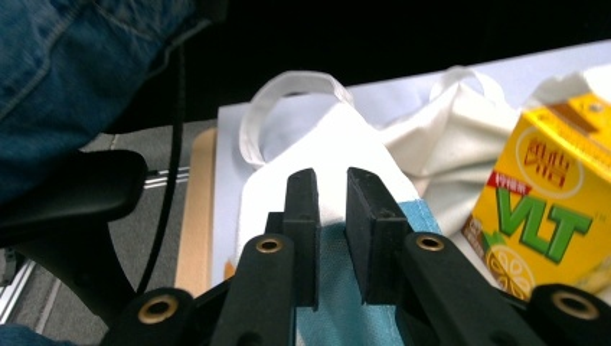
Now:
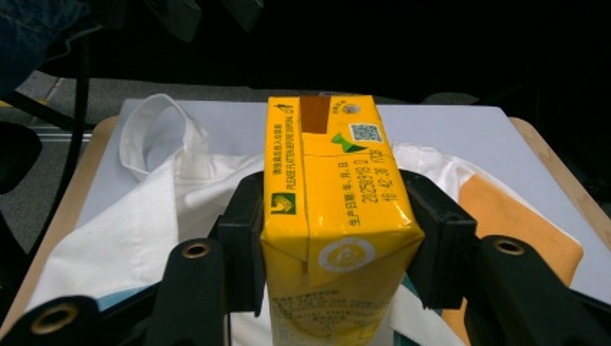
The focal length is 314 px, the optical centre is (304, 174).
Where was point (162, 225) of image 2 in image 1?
hidden
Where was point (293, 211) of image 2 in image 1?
moved
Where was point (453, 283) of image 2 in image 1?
on the gripper
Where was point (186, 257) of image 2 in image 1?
on the gripper
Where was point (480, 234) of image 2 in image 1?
out of view
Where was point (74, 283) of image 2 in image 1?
hidden
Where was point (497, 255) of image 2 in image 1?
on the gripper
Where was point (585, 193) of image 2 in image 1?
out of view
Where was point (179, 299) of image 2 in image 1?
on the gripper
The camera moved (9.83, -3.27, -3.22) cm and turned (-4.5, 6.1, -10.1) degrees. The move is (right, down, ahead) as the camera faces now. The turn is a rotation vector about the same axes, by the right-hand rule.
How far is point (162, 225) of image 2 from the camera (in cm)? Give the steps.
In image 1: hidden, so can't triangulate
Depth by eye ≈ 18.4 cm
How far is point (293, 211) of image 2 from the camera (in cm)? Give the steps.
In image 1: it moved, so can't triangulate
Depth by eye ≈ 6.8 cm
